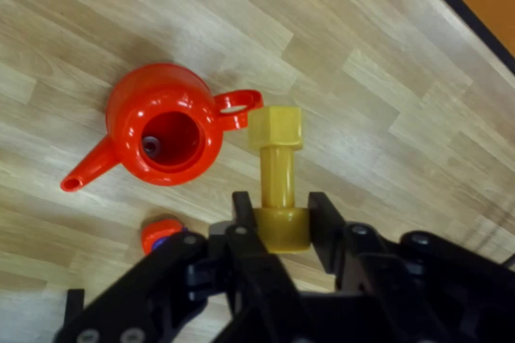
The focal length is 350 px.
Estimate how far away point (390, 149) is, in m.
0.456
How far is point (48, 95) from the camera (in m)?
0.327
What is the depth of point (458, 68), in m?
0.426
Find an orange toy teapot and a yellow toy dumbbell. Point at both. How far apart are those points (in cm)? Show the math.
Orange toy teapot: at (166, 86), depth ≈ 28.3 cm
Yellow toy dumbbell: at (278, 176), depth ≈ 16.2 cm
Gap across the image ≈ 10.0 cm
Depth gap = 28.3 - 16.2 = 12.1 cm
Straight-line distance = √(gap across the image² + depth gap²) = √(10.0² + 12.1²) = 15.7 cm
